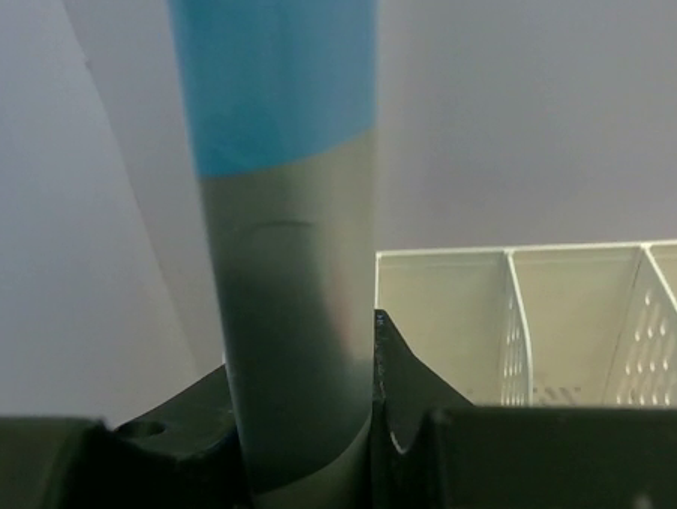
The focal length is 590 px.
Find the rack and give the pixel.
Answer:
(595, 323)

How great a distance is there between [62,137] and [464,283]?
0.244 m

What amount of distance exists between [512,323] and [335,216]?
0.965 feet

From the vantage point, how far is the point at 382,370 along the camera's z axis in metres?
0.100

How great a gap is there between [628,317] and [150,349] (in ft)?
1.041

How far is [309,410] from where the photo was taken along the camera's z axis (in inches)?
3.10

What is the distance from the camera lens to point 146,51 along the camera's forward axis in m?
0.340

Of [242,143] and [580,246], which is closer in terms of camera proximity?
[242,143]

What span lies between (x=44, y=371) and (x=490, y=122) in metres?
0.281

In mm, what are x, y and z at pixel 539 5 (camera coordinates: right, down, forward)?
(107, -133, 308)

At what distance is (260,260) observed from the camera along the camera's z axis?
0.069m

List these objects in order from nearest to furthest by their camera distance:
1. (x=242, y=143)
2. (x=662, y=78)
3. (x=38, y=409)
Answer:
(x=242, y=143)
(x=38, y=409)
(x=662, y=78)

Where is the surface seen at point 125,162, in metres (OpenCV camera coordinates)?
(-0.135, -0.058, 0.377)

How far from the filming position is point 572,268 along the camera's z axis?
1.151 ft

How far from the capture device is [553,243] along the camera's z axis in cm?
40.2

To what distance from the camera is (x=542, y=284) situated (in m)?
0.358

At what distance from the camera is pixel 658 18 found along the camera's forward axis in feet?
1.001

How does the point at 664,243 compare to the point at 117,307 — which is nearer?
the point at 664,243

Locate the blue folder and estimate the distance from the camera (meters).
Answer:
[282,68], 0.059 meters
